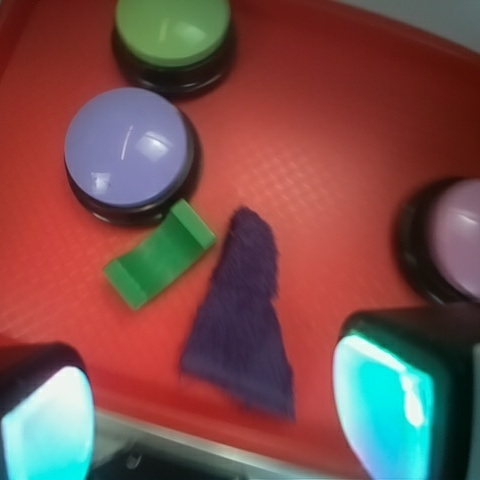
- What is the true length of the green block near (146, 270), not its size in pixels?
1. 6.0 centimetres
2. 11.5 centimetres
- 1
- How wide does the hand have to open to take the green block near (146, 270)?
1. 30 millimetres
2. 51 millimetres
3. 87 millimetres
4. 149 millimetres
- 1
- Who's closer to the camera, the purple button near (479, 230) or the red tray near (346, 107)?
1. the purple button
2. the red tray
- 1
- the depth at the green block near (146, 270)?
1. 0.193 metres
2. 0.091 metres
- 1
